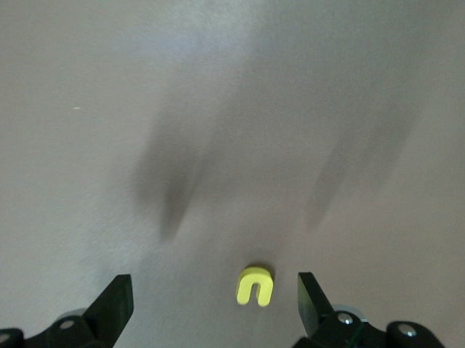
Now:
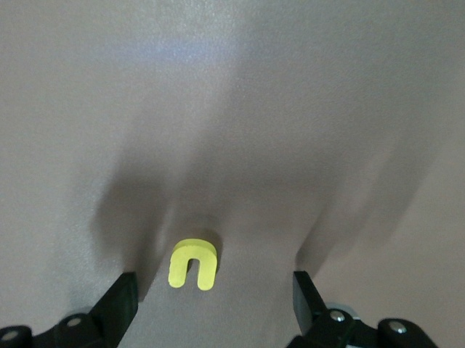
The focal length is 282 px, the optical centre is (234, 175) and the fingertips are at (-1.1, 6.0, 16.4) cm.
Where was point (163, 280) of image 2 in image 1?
[231, 299]
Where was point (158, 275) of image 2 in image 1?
[227, 295]
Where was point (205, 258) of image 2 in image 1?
[264, 282]
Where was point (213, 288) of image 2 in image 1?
[270, 304]
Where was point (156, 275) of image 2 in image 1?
[226, 294]
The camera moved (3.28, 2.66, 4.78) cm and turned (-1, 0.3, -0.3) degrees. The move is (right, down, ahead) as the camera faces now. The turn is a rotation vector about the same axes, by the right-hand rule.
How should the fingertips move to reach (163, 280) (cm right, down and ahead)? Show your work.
Same point in image 1: (231, 299)
Lens distortion: small
With the camera's turn undone = (231, 299) rotated by (1, -0.3, 0.3) degrees = (229, 293)
Parallax in x = 229 - 163 = 66 px
Pixels from centre = 229 - 234 = -5 px
Depth = (focal length * move right - pixels from centre * move ahead) / parallax = (282 * 3.28 - (-5) * 4.78) / 66 = (924.96 - (-23.9)) / 66 = 948.86 / 66 = 14.4 cm
Right of the camera = (x - centre x) * depth / focal length = (163 - 234) * 14.4 / 282 = -3.6 cm
Down from the camera = (y - centre y) * depth / focal length = (280 - 175) * 14.4 / 282 = 5.4 cm
From the fingertips = (right, down, depth) - fingertips = (-3.6, 5.4, 14.4) - (-1.1, 6.0, 16.4) = (-2.5, -0.6, -2.0) cm
Between the fingers? maybe
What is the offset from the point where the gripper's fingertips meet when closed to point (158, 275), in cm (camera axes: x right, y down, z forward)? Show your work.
Same point in image 1: (227, 295)
Lens distortion: small
With the camera's turn undone = (227, 295) rotated by (1, -0.3, 0.3) degrees = (225, 289)
Parallax in x = 225 - 158 = 67 px
Pixels from centre = 225 - 234 = -9 px
Depth = (focal length * move right - pixels from centre * move ahead) / parallax = (282 * 3.28 - (-9) * 4.78) / 67 = (924.96 - (-43.02)) / 67 = 967.98 / 67 = 14.4 cm
Right of the camera = (x - centre x) * depth / focal length = (158 - 234) * 14.4 / 282 = -3.9 cm
Down from the camera = (y - centre y) * depth / focal length = (275 - 175) * 14.4 / 282 = 5.1 cm
From the fingertips = (right, down, depth) - fingertips = (-3.9, 5.1, 14.4) - (-1.1, 6.0, 16.4) = (-2.8, -0.9, -2.0) cm
Between the fingers? maybe
